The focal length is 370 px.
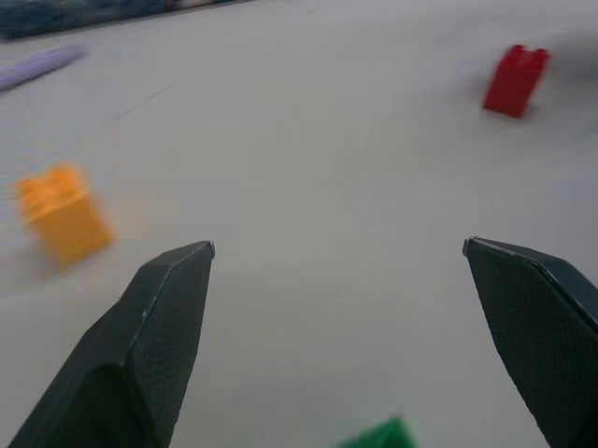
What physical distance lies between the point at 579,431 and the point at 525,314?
21 millimetres

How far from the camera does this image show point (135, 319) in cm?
6.1

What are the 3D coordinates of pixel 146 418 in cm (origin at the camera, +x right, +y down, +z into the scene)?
(-2.5, 3.2, 6.0)

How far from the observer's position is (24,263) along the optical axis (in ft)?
0.591

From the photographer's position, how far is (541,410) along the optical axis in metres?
0.070

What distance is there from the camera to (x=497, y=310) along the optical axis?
0.281 feet

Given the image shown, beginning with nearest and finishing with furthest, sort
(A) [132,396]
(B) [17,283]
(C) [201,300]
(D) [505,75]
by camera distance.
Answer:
(A) [132,396] < (C) [201,300] < (B) [17,283] < (D) [505,75]

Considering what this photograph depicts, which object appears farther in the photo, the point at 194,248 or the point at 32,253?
the point at 32,253

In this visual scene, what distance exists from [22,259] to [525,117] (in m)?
0.322

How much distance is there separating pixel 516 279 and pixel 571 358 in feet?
0.063

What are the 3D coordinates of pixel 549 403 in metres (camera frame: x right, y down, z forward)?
(0.047, 0.033, 0.068)

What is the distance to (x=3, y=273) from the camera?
17.7 cm

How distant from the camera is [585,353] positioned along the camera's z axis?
6.0 cm

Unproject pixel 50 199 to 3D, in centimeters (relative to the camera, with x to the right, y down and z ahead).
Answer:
(-11.8, -1.2, 17.3)

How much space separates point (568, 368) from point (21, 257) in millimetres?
223

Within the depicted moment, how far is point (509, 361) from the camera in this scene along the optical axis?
0.081 m

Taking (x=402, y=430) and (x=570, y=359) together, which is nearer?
(x=570, y=359)

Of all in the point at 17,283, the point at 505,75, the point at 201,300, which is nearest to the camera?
the point at 201,300

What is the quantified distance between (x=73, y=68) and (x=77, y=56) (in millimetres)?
20

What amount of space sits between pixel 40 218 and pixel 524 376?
19.3cm

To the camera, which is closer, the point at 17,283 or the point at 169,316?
the point at 169,316

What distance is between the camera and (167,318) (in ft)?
0.225

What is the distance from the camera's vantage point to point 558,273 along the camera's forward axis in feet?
0.231
